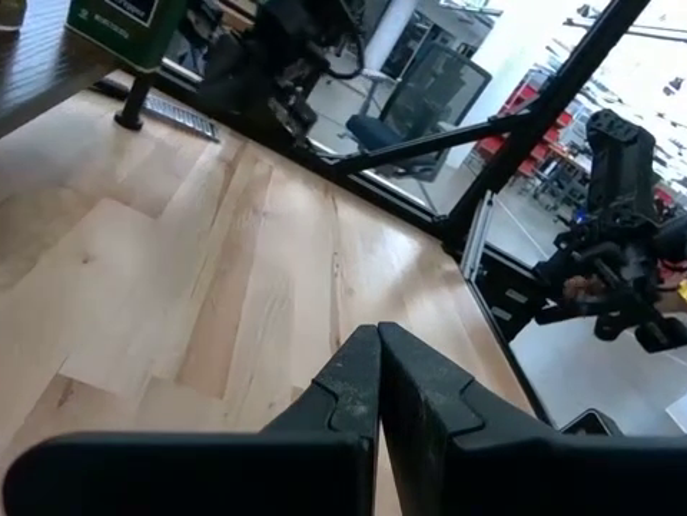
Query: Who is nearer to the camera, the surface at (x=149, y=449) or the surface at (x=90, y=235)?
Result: the surface at (x=149, y=449)
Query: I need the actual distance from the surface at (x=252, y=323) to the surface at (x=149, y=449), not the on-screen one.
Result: 32.1 cm
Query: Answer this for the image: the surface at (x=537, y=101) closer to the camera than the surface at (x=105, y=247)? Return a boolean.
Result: false
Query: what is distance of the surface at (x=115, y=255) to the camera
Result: 32.7 cm
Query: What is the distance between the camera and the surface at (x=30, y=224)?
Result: 30.6 cm
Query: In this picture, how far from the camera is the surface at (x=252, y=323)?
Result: 34.9 cm
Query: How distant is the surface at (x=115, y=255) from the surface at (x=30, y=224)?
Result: 5.6 cm
